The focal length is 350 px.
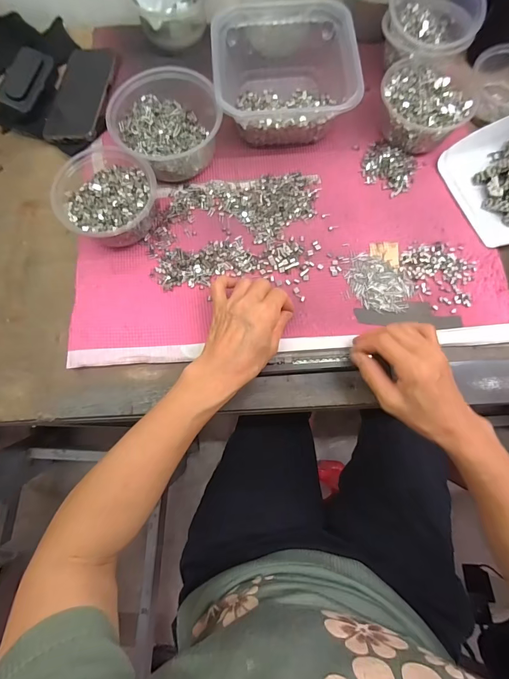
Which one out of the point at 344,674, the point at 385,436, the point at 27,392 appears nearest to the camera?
the point at 344,674

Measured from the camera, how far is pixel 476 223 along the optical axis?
0.44 m

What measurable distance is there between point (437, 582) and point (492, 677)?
0.37 metres

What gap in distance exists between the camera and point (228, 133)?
456 millimetres

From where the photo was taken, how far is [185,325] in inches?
16.25

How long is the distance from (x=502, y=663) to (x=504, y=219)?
770 mm

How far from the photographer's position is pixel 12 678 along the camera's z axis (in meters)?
0.21

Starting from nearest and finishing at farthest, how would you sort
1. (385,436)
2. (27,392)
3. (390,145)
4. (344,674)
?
1. (344,674)
2. (27,392)
3. (390,145)
4. (385,436)

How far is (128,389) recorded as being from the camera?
404mm

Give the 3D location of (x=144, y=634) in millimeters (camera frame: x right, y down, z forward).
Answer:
(-249, 668, 788)

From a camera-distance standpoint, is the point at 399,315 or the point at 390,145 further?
the point at 390,145

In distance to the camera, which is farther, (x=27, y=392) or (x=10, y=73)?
(x=10, y=73)

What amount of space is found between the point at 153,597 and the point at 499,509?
0.82m

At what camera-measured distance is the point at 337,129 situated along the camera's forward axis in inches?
18.84

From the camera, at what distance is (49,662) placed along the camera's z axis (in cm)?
21.7

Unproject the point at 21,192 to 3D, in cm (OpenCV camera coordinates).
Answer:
(-31.9, -20.1, 47.5)

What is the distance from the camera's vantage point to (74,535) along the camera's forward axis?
0.29 m

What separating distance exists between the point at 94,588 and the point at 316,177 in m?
0.50

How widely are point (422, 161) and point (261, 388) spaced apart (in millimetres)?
367

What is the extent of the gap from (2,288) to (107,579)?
0.35 meters

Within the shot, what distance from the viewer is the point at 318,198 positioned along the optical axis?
1.481 feet

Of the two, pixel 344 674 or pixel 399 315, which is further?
pixel 399 315

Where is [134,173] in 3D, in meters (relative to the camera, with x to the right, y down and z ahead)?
(-0.141, -0.194, 0.407)
